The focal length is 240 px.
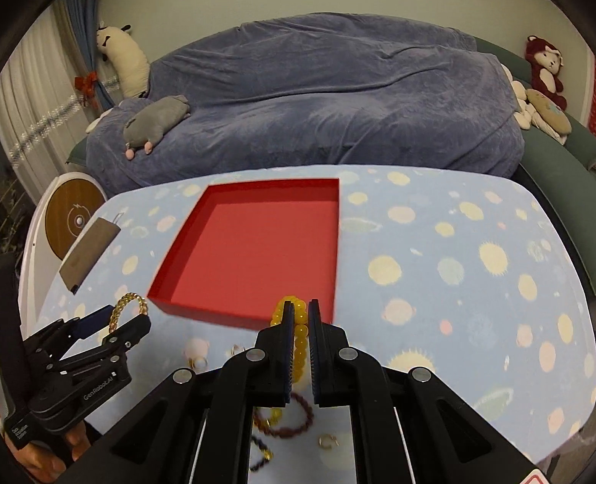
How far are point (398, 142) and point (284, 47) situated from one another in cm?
80.1

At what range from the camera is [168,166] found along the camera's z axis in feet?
3.044

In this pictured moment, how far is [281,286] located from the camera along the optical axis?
1.013 feet

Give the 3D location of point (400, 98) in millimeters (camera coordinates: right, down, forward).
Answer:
(467, -671, 877)

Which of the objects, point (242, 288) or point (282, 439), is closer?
point (282, 439)

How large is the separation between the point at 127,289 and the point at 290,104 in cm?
92.9

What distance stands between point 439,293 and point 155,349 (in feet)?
1.307

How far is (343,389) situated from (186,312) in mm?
267

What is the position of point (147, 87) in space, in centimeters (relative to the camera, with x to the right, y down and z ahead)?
(-110.7, -114.8, 118.9)

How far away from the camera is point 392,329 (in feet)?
0.821

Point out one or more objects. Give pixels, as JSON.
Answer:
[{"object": "bangle", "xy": [129, 298]}, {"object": "dark red bead bracelet", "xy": [301, 414]}, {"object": "gold ring", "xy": [327, 441]}, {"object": "yellow bead bracelet", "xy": [301, 345]}]

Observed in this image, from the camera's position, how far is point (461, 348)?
0.703 feet

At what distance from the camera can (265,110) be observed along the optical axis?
0.921 metres

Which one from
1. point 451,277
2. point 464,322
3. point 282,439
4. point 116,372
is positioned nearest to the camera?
point 116,372

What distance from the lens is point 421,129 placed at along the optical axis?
747 millimetres

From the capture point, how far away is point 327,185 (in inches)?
14.90

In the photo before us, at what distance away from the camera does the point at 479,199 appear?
1.206 feet

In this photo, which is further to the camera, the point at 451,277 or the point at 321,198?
the point at 321,198
